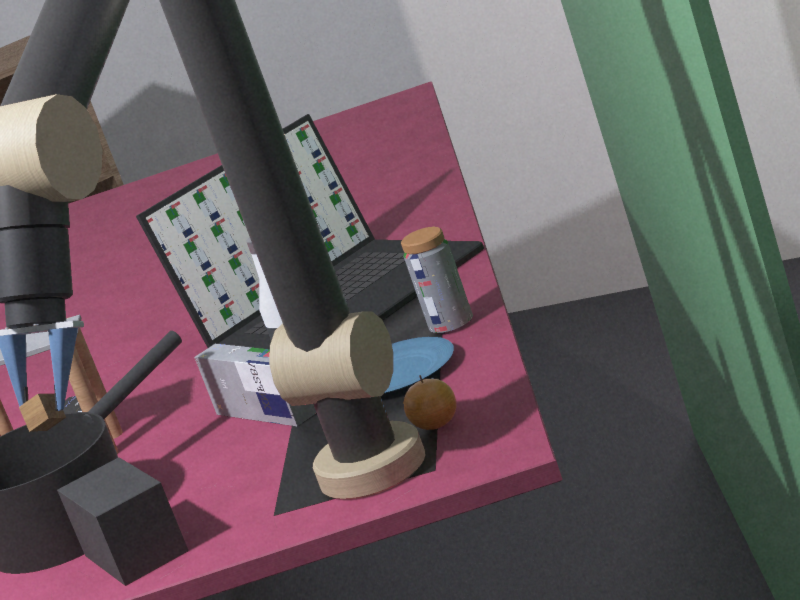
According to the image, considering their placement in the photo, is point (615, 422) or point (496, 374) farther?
point (615, 422)

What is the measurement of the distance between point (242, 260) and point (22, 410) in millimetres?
1147

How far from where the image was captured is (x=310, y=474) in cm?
256.3

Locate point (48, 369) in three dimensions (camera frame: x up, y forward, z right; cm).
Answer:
(-10.7, 324.3, -53.9)

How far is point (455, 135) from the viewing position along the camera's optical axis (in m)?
5.184

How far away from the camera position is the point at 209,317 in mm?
3063

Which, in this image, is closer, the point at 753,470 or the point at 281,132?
the point at 281,132

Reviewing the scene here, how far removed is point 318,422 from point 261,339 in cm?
34.5

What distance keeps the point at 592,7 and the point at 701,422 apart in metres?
0.994

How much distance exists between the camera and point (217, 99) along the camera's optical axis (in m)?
2.307

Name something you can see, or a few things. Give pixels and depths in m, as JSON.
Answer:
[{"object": "box", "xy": [123, 520], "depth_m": 2.428}, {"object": "cube", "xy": [41, 412], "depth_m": 1.974}]

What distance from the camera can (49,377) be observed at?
10.521 ft

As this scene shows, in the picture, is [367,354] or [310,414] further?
[310,414]

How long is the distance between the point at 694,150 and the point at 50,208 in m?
0.951

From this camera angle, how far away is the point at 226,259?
3098 millimetres

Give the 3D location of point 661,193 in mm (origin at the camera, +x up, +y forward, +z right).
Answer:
(165, 3276, 405)

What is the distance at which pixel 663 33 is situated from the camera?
2.536 m

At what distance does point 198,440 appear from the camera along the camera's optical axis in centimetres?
278.1
